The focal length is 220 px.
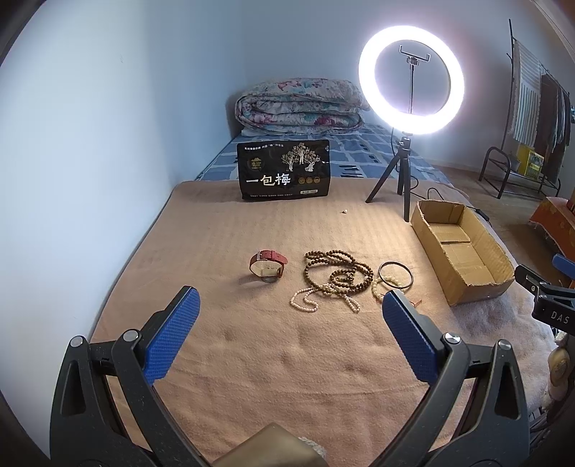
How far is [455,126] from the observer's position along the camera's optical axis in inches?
55.56

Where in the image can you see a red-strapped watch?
(268, 265)

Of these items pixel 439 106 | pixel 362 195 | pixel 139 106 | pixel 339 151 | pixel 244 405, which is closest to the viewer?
pixel 244 405

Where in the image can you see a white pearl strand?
(306, 301)

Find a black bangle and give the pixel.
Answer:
(396, 275)

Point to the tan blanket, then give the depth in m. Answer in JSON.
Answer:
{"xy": [273, 359], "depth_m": 0.259}

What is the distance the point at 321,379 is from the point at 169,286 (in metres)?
0.301

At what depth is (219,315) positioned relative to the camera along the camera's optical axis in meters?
0.313

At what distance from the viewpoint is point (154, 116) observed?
0.473m

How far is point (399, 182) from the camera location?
56.1cm

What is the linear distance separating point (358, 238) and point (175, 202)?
0.498 m

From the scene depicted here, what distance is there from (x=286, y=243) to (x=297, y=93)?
0.898 meters

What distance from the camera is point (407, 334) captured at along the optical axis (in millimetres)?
78

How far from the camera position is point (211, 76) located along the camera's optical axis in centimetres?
78.7

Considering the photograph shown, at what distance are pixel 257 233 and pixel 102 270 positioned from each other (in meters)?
0.352

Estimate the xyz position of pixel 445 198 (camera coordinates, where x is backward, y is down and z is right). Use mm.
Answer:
(-571, -91, 498)

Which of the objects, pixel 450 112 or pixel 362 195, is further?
pixel 362 195

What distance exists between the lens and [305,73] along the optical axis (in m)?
1.322

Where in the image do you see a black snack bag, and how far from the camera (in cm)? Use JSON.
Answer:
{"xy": [284, 174], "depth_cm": 54.6}

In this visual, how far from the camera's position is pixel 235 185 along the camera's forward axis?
25.10 inches

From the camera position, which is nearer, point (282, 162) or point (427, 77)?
point (427, 77)

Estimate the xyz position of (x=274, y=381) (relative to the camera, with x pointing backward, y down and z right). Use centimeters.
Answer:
(-23.4, 20.0, -1.8)
